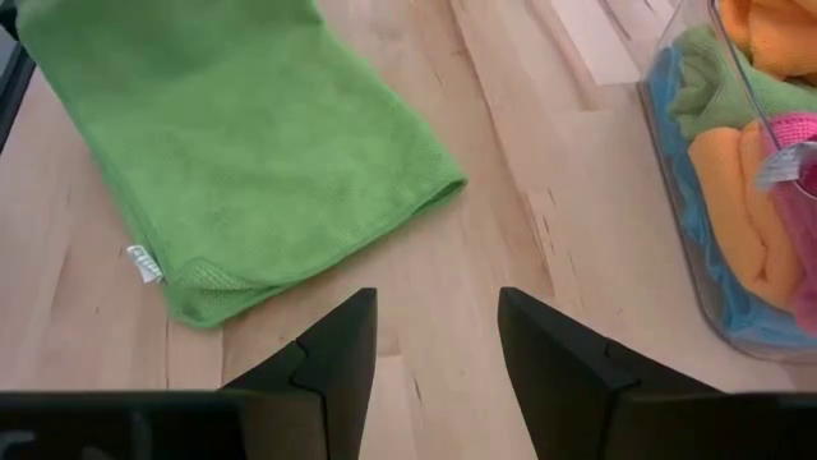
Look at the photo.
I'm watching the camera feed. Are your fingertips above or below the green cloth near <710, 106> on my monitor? In the frame, the fingertips are below the green cloth near <710, 106>.
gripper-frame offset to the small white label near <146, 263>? It's 0.158 meters left, 0.043 meters down and 0.117 meters forward.
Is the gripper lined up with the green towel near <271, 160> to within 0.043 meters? No.
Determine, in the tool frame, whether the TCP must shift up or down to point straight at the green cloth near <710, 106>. In the gripper frame, pointing straight at the green cloth near <710, 106> requires the gripper to move up.
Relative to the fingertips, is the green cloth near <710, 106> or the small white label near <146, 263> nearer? The nearer one: the small white label.
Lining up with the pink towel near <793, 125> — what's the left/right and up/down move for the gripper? 0.184 meters right and 0.034 meters up, roughly.
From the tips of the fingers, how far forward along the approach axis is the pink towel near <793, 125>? Around 0.117 meters forward.
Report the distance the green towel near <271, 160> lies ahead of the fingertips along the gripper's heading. Around 0.180 meters to go.
